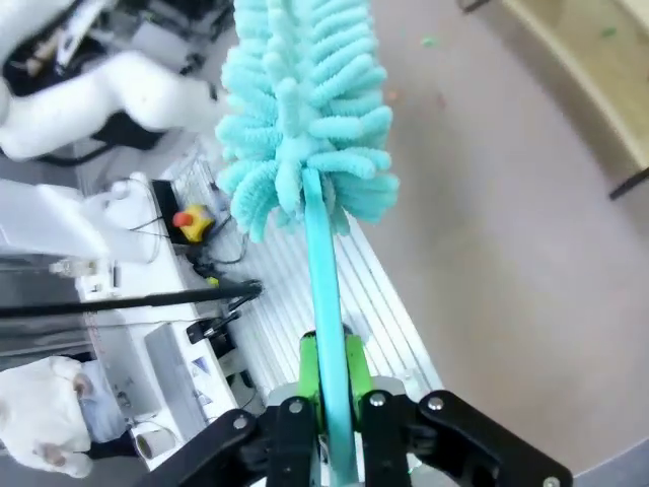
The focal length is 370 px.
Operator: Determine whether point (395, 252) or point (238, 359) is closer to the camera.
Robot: Point (395, 252)
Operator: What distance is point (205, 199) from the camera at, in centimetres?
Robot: Approx. 97.4 centimeters
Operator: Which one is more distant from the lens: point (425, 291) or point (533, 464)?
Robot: Point (425, 291)
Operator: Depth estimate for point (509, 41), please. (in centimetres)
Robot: Approx. 48.0 centimeters
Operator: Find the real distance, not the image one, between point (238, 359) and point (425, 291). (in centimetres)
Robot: Approx. 56.3 centimeters
